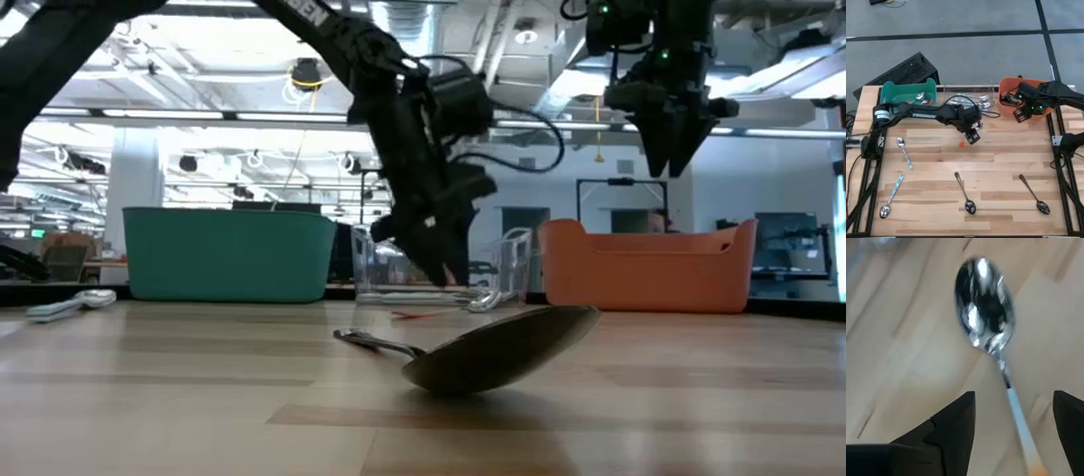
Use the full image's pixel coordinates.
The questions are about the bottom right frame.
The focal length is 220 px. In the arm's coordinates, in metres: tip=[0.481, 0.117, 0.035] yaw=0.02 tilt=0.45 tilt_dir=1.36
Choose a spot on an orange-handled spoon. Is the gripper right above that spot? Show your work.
Orange-handled spoon: at (991, 320)
Spot straight below the gripper: (1005, 397)
Offset right in the picture ≈ -0.010 m
Offset up in the picture ≈ 0.045 m
Picture right, in the arm's axes = (cos(yaw), sin(yaw)) = (cos(0.02), sin(0.02)) = (1.000, 0.020)
Picture up, in the arm's axes = (-sin(yaw), cos(yaw)) = (-0.020, 1.000)
Move = offset right · picture right + offset up · picture up = -0.010 · (1.000, 0.020) + 0.045 · (-0.020, 1.000) = (-0.011, 0.045) m
Target = tip + move = (0.481, 0.117) + (-0.011, 0.045) = (0.470, 0.162) m
Length of the move = √((-0.011)² + 0.045²) = 0.046 m
Lined up (within 0.02 m)? 0.046 ≥ 0.02, so no
